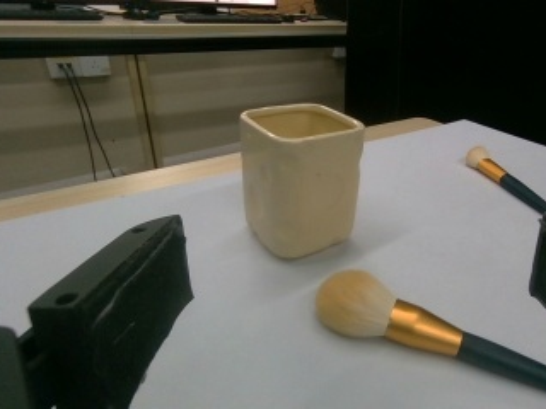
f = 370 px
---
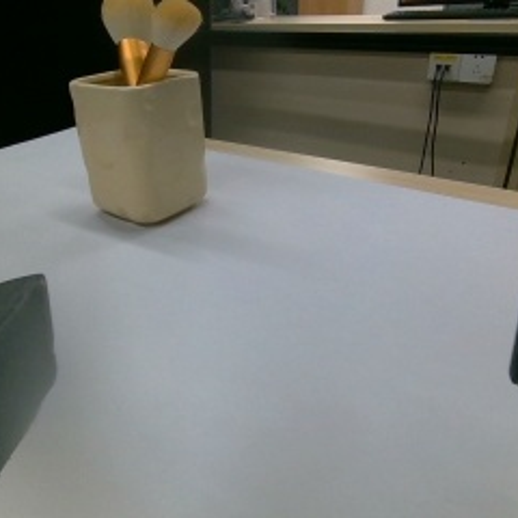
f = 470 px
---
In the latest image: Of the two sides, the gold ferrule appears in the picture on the left.
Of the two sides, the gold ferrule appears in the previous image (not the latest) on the right.
